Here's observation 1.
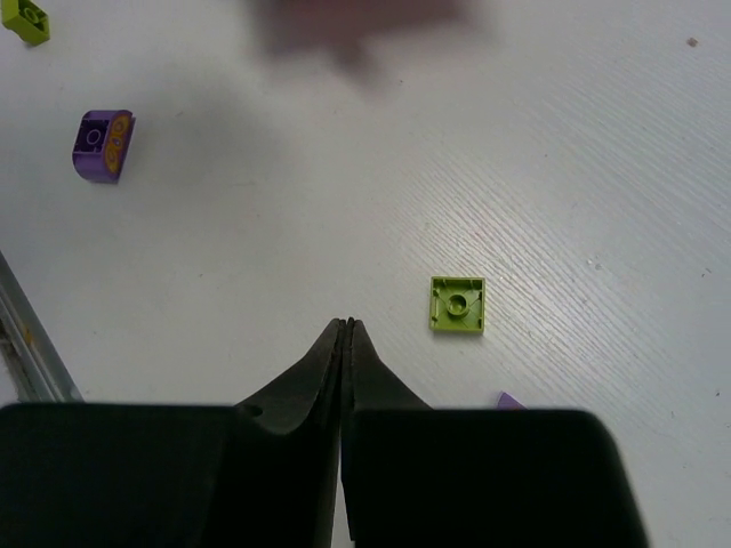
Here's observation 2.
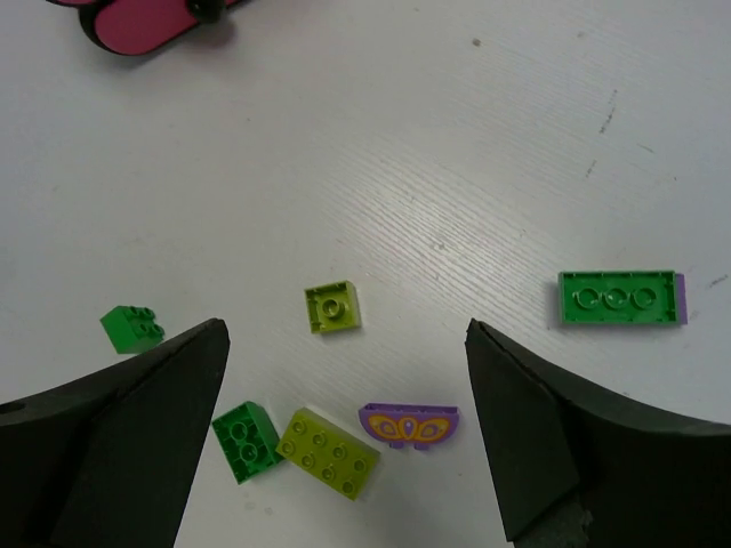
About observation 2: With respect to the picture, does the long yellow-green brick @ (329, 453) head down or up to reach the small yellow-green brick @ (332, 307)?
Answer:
up
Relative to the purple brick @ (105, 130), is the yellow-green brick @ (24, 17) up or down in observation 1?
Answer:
up
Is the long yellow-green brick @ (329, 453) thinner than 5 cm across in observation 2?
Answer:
Yes
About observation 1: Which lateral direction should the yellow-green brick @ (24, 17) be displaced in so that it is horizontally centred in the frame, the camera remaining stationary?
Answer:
right
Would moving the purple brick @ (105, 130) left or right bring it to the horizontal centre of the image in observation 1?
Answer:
right
